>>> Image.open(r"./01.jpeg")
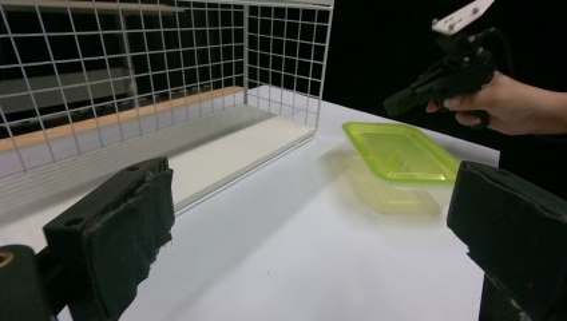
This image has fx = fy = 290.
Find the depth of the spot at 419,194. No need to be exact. 35 cm
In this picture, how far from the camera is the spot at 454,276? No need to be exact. 24 cm
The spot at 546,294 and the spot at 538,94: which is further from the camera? the spot at 538,94
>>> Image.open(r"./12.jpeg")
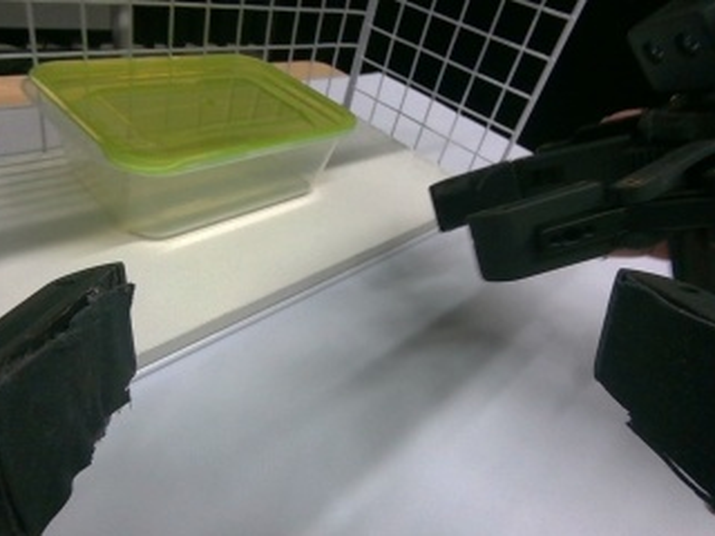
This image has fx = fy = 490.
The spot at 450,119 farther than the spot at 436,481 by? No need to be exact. 36 cm
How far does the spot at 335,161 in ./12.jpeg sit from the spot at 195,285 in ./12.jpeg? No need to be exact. 17 cm
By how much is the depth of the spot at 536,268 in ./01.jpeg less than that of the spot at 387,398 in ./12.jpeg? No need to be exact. 15 cm
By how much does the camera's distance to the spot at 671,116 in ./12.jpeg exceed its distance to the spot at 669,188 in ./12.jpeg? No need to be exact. 4 cm
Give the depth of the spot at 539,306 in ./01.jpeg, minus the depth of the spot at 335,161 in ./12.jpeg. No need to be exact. -29 cm
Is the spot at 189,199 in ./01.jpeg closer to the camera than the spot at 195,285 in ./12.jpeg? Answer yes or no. no
